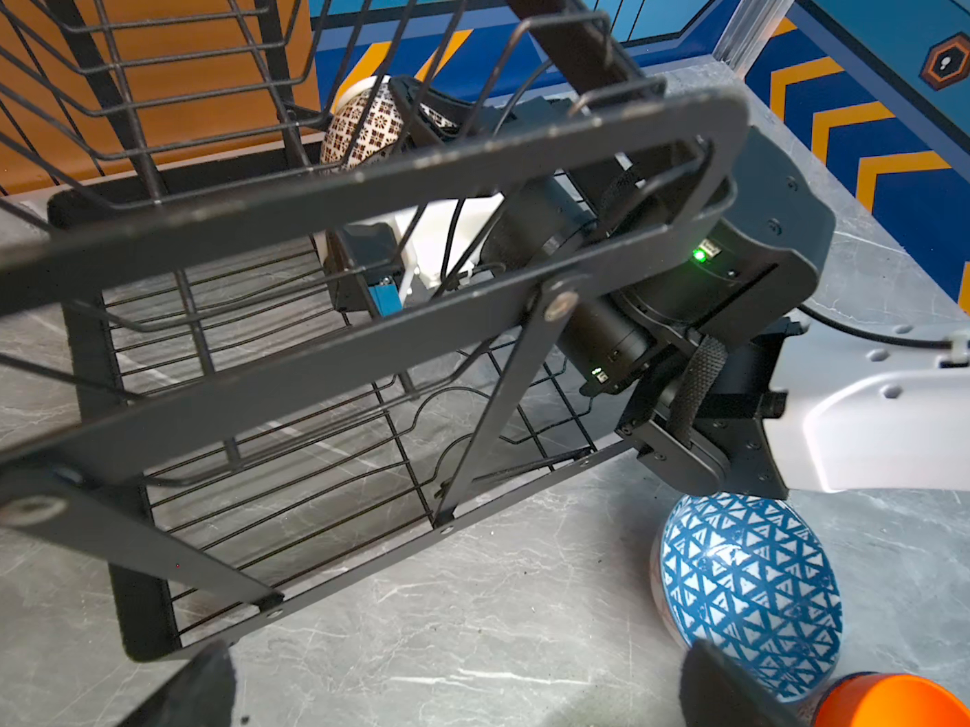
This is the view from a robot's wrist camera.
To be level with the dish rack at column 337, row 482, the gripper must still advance 19.9 cm.
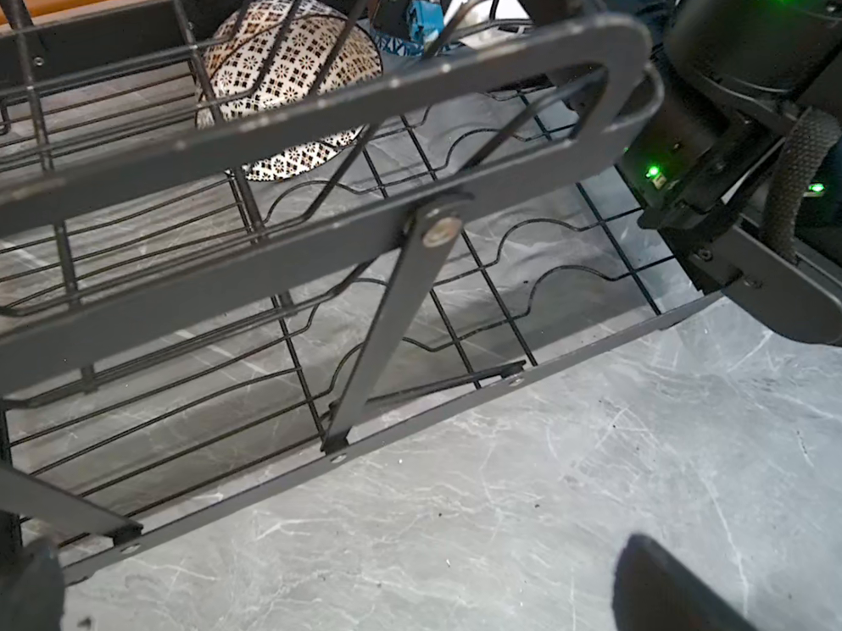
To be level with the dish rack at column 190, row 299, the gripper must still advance 2.1 cm.
